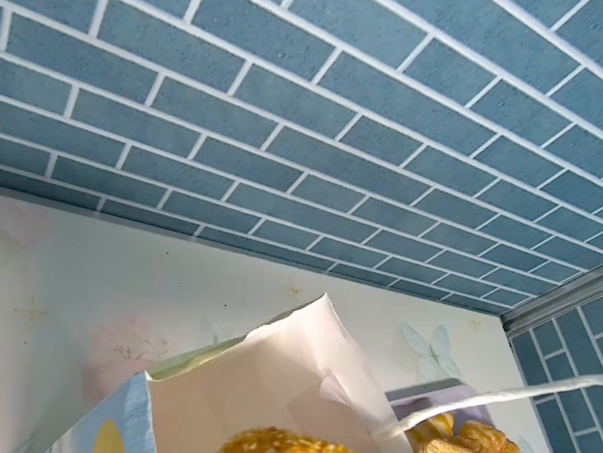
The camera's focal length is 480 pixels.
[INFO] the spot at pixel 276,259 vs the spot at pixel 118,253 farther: the spot at pixel 276,259
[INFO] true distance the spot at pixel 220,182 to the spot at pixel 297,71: 5.5 inches
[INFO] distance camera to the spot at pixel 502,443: 26.4 inches
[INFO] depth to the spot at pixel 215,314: 21.3 inches
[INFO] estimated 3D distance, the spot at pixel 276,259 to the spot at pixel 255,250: 1.4 inches
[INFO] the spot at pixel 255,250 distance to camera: 25.5 inches
